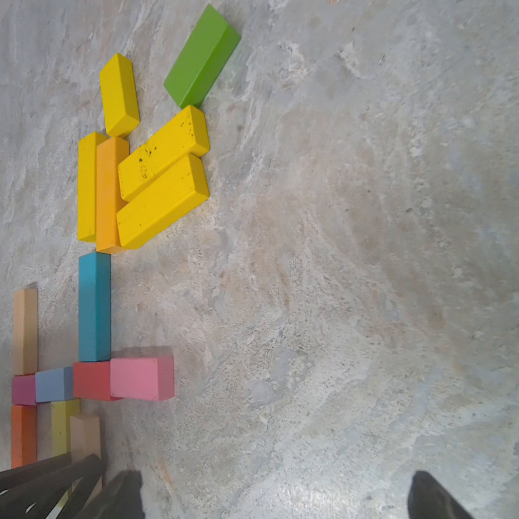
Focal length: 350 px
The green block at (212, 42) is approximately 3 centimetres in width.
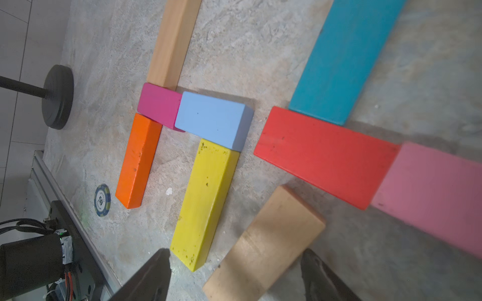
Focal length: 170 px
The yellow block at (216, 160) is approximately 3 centimetres in width.
